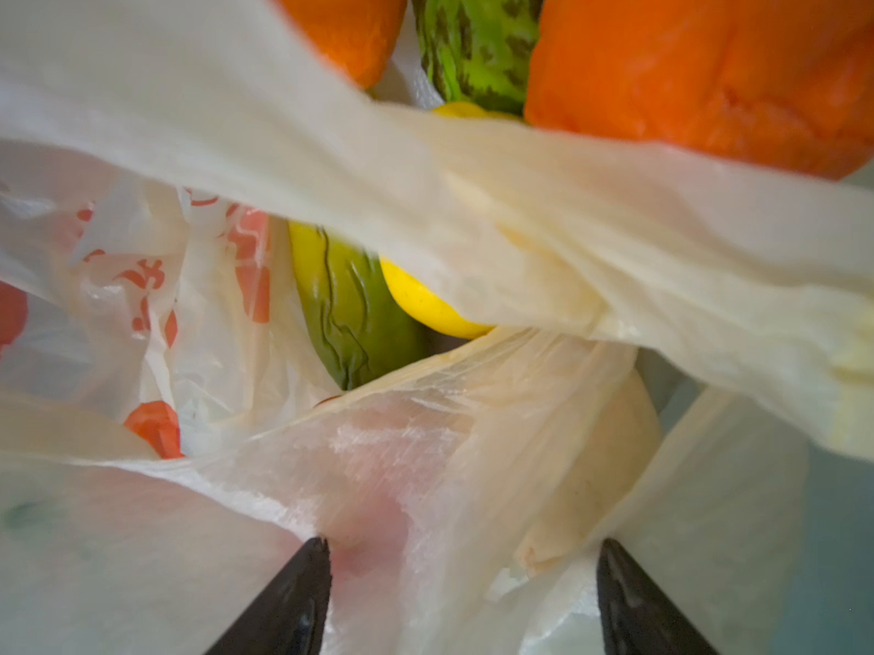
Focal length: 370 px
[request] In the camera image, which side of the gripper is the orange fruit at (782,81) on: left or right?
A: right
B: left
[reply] A
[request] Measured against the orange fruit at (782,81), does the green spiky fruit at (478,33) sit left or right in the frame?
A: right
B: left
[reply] B
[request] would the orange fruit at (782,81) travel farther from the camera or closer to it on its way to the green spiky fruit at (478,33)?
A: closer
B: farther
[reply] B
